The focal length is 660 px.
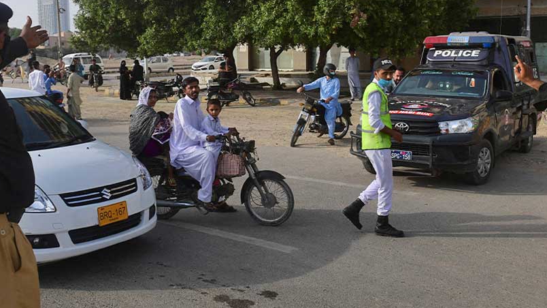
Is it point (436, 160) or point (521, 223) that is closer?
point (521, 223)

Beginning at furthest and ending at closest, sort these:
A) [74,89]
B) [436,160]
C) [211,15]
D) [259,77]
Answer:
[259,77] > [211,15] > [74,89] > [436,160]

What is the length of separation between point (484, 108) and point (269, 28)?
39.2 feet

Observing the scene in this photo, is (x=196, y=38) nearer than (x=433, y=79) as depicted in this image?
No

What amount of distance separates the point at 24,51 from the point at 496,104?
28.5 ft

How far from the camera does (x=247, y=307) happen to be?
17.0 ft

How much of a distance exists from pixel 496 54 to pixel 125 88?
17799 millimetres

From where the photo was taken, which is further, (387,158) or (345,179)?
(345,179)

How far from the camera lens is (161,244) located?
6890mm

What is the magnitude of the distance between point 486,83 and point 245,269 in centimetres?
616

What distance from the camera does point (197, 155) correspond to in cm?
727

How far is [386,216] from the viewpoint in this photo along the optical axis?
23.4ft

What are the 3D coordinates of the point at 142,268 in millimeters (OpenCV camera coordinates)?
(-1205, 1053, 6101)

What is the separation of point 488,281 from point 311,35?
15.0m

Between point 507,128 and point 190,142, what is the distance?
6.01 m

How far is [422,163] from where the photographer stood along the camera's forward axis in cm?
932

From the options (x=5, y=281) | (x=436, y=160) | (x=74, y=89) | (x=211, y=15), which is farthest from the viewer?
(x=211, y=15)

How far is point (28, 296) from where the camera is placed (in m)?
2.92

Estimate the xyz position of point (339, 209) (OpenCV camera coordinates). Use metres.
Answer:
(0.83, 0.70, 8.35)

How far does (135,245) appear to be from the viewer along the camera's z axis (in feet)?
22.4

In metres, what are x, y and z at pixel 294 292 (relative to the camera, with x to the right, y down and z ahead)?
(0.17, 1.14, 5.48)

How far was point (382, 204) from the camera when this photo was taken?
23.3ft

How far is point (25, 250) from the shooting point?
2936 mm
